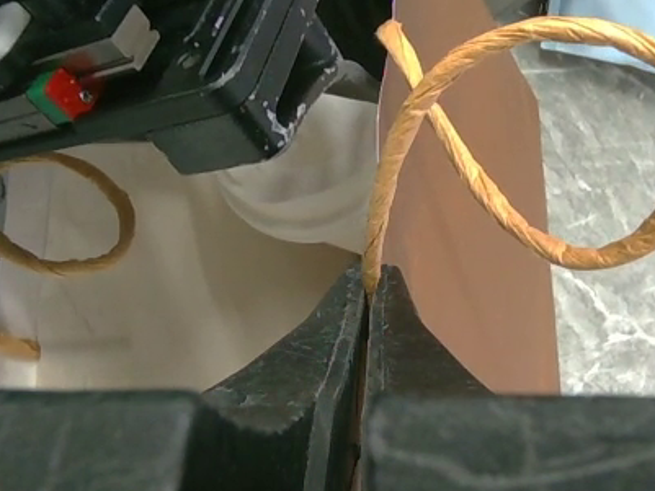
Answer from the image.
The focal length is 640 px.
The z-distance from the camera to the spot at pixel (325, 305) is 11.8 cm.
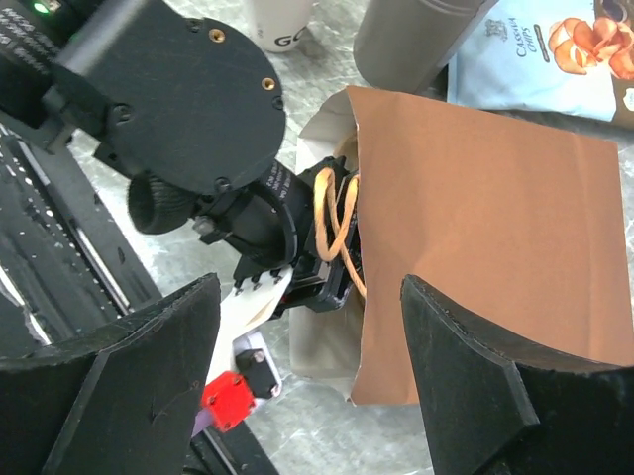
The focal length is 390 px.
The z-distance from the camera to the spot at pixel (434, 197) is 29.6 cm.
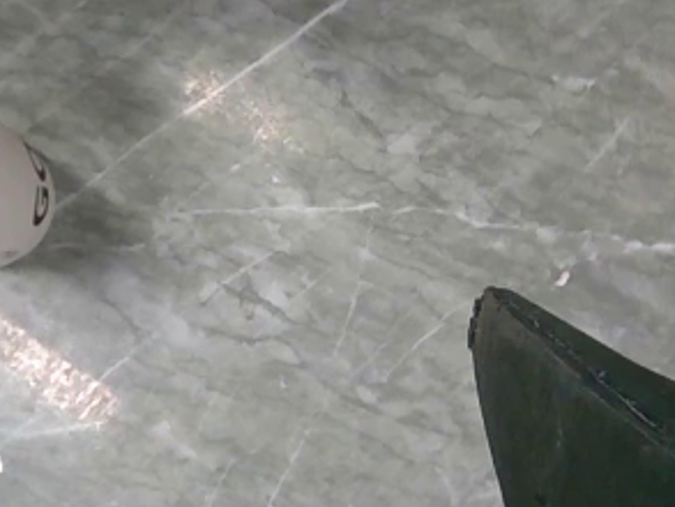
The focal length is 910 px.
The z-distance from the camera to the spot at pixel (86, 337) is 40.3 cm.
